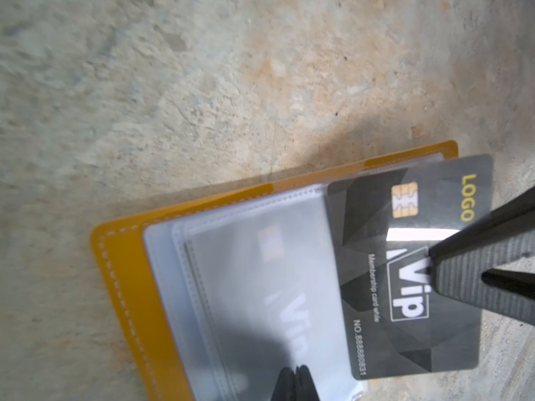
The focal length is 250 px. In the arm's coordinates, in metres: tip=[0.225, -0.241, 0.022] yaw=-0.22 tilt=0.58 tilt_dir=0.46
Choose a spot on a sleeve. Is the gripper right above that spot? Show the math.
Sleeve: pixel (292, 319)
Where the gripper would land: (289, 365)
Offset right in the picture ≈ 0.002 m
Offset up in the picture ≈ 0.019 m
Picture right, in the arm's axes = (cos(yaw), sin(yaw)) = (cos(-0.22), sin(-0.22)) = (0.976, -0.218)
Picture up, in the arm's axes = (-sin(yaw), cos(yaw)) = (0.218, 0.976)
Move = offset right × picture right + offset up × picture up = 0.002 × (0.976, -0.218) + 0.019 × (0.218, 0.976) = (0.006, 0.018) m
Goal = tip + move = (0.225, -0.241) + (0.006, 0.018) = (0.231, -0.223) m
Length of the move = √(0.006² + 0.018²) = 0.019 m
Lined up (within 0.02 m)? 0.019 < 0.02, so yes
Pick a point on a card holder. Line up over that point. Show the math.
Card holder: pixel (121, 277)
Where the gripper would land: (289, 365)
Offset right in the picture ≈ -0.053 m
Offset up in the picture ≈ 0.041 m
Picture right, in the arm's axes = (cos(yaw), sin(yaw)) = (cos(-0.22), sin(-0.22)) = (0.976, -0.218)
Picture up, in the arm's axes = (-sin(yaw), cos(yaw)) = (0.218, 0.976)
Move = offset right × picture right + offset up × picture up = -0.053 × (0.976, -0.218) + 0.041 × (0.218, 0.976) = (-0.043, 0.052) m
Goal = tip + move = (0.225, -0.241) + (-0.043, 0.052) = (0.182, -0.189) m
Length of the move = √((-0.043)² + 0.052²) = 0.067 m
Lined up before the move (within 0.02 m)? 0.067 ≥ 0.02, so no
